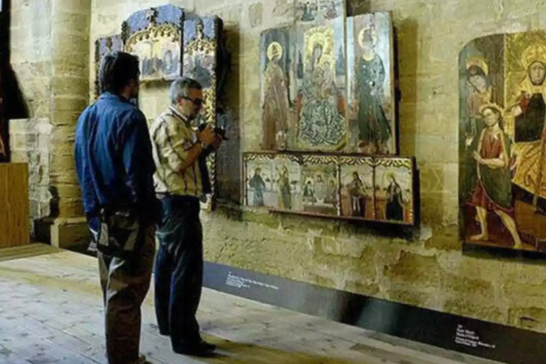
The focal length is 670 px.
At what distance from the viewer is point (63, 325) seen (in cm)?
412

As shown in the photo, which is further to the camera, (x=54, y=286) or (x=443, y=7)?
(x=54, y=286)

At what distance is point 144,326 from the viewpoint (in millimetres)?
4084

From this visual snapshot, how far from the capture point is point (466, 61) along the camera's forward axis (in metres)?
3.62

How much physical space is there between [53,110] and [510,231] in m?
4.86

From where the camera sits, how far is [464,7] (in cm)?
365

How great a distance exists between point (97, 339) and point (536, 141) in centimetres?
262

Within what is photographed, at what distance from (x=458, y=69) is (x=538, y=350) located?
5.02 feet

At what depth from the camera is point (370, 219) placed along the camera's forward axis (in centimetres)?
407

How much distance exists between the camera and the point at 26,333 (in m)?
3.96

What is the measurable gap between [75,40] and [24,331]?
11.8 feet

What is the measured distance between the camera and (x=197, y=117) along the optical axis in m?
5.04

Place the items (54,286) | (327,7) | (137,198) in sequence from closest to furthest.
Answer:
(137,198) < (327,7) < (54,286)

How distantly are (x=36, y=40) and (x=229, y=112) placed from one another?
10.4ft

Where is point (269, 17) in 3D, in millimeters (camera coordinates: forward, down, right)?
(4756, -1162, -24)

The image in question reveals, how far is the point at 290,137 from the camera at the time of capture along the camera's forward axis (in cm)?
449

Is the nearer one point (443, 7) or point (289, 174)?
point (443, 7)

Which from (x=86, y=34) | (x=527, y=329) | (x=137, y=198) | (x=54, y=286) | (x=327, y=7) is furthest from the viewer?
(x=86, y=34)

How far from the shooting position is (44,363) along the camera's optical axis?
11.4 feet

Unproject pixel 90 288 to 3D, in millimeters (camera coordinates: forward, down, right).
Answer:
(5071, 796, -1369)

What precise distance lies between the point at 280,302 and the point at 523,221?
5.97 feet

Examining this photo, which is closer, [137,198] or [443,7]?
[137,198]

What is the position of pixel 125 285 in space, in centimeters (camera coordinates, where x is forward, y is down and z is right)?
(296, 45, -64)
